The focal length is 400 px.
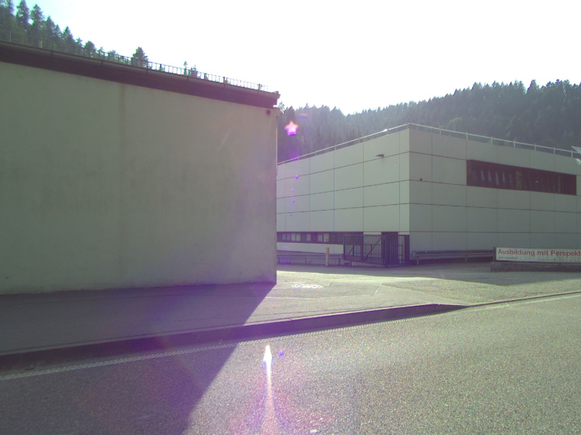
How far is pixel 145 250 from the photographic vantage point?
8009mm

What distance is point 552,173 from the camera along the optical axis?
29323 millimetres

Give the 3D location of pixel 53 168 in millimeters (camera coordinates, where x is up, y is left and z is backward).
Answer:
(848, 4261, -7226)

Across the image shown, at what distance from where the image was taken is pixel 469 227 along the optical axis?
79.0ft

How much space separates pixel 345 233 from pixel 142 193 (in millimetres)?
16949

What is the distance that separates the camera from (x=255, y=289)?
7701 mm

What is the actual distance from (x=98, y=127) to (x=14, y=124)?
1.31 metres

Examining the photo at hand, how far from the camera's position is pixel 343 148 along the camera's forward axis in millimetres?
26130

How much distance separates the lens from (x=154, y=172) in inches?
319

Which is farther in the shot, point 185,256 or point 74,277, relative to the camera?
point 185,256

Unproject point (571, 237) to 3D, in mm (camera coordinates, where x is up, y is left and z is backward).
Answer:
(-1395, -20658, -29580)

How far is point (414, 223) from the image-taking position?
21720 mm

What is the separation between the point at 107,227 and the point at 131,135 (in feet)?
5.88

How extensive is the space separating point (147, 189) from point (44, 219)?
185 cm

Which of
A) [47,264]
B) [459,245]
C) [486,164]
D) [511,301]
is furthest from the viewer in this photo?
[486,164]

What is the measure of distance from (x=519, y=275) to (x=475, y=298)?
4.75m

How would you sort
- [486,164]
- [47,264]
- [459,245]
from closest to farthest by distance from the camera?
[47,264], [459,245], [486,164]

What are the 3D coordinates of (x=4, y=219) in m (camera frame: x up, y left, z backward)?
(-0.04, 4.88, -6.84)

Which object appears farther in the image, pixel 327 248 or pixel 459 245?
pixel 327 248

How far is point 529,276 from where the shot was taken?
1153 cm

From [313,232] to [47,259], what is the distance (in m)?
23.1

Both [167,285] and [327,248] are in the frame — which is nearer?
[167,285]

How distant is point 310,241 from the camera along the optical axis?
96.2ft
